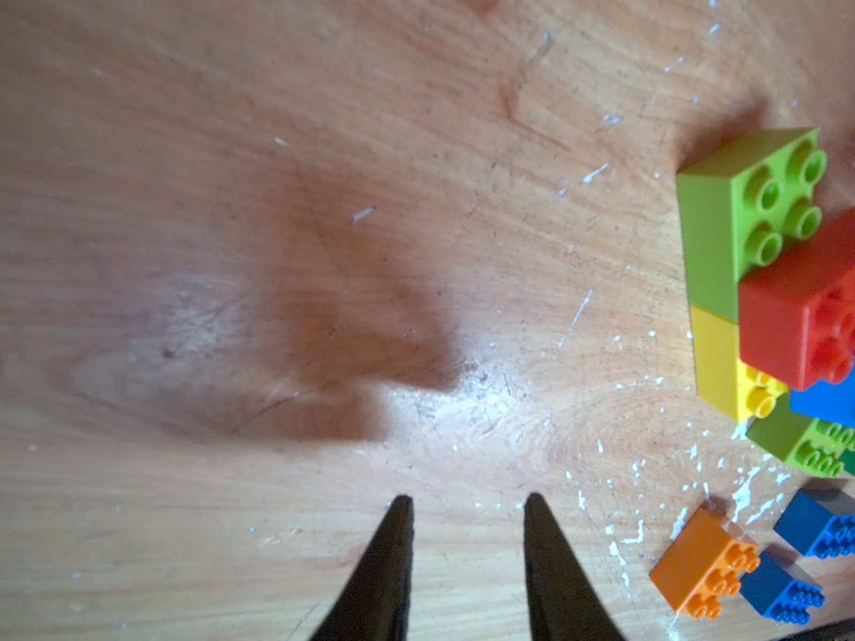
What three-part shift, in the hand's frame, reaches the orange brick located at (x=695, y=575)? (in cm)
right: 11.7 centimeters, down: 10.8 centimeters and forward: 4.4 centimeters
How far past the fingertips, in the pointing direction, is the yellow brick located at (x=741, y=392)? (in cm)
approximately 4.7 centimeters
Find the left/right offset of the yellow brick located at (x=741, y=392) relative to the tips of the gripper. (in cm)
right: 10.5 centimeters
